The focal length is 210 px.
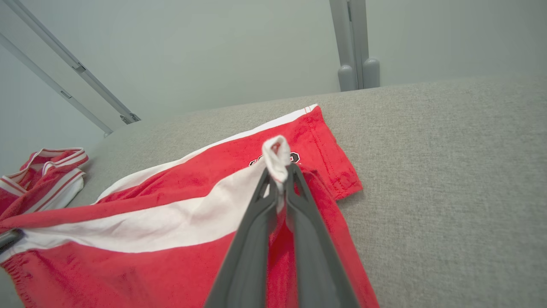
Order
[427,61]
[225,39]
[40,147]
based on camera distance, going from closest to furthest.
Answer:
[427,61]
[225,39]
[40,147]

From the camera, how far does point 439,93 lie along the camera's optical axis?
226mm

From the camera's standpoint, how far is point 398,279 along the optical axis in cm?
12.7

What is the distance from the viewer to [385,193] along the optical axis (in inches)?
6.47

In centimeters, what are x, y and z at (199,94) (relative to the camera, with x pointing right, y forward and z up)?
(-27.8, 79.4, 22.5)

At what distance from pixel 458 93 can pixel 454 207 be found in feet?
0.481

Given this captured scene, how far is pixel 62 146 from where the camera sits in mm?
756

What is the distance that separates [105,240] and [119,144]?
0.321m

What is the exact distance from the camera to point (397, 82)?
22.09 inches

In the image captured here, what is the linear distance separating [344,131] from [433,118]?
8.4cm

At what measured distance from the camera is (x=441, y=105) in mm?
212

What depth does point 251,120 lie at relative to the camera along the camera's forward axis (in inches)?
12.47

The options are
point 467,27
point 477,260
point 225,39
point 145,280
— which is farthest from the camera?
point 225,39

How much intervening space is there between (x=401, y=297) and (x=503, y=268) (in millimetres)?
60

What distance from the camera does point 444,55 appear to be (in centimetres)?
47.6

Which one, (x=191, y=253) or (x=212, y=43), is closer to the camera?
(x=191, y=253)

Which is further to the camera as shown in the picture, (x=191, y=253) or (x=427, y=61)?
(x=427, y=61)

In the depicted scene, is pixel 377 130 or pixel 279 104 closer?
pixel 377 130

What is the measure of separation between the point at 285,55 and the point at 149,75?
549mm

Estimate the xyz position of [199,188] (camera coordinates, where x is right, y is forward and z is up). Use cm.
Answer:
(-7.5, 21.4, -3.6)

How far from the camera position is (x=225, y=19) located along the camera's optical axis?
1.810 feet

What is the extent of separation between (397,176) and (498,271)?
0.082 m

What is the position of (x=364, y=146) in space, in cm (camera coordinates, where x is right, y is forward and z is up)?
(8.9, 20.4, 0.7)
